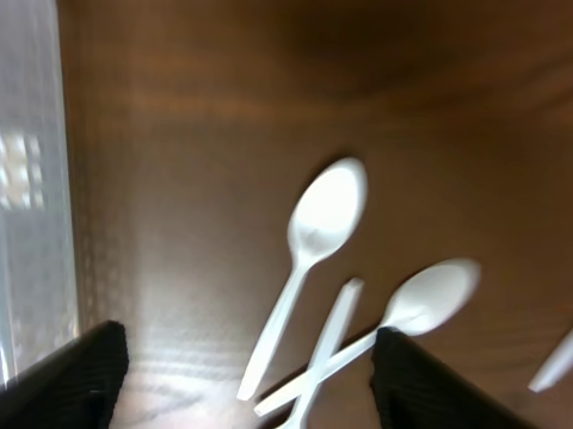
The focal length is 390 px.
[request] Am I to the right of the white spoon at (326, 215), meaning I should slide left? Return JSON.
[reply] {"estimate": false}
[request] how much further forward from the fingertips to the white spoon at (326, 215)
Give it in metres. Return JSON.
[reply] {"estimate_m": 0.155}
